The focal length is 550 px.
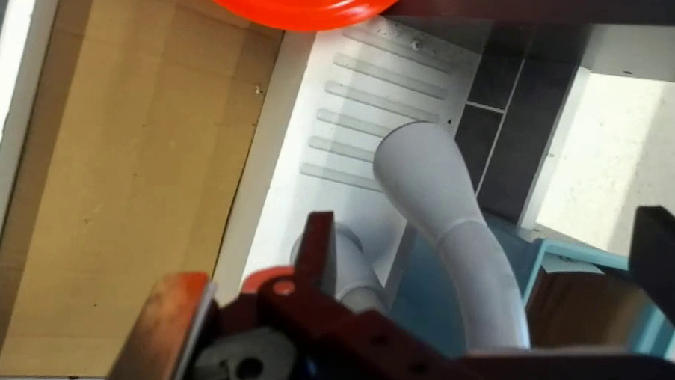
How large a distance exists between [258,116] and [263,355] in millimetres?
358

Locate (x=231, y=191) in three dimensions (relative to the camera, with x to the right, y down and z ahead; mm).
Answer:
(-85, 1, 454)

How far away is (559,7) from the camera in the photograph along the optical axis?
199mm

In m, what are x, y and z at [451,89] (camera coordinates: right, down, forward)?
(0.079, -0.070, 0.374)

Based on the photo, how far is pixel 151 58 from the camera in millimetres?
403

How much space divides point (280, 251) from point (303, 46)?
0.137m

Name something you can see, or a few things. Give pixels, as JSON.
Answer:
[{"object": "grey tap", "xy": [424, 173]}]

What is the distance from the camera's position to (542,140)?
0.980ft

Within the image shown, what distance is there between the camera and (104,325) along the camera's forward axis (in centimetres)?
44.4

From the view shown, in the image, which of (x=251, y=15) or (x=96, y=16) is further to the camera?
(x=96, y=16)

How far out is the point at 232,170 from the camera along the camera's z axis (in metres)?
0.450

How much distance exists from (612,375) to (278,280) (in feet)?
0.217

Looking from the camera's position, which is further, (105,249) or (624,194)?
(624,194)

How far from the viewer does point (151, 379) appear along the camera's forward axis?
8.8 centimetres

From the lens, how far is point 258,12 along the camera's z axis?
0.307 m

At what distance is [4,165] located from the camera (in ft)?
1.148

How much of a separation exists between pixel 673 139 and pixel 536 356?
1465 mm

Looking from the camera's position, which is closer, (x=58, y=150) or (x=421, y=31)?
(x=421, y=31)
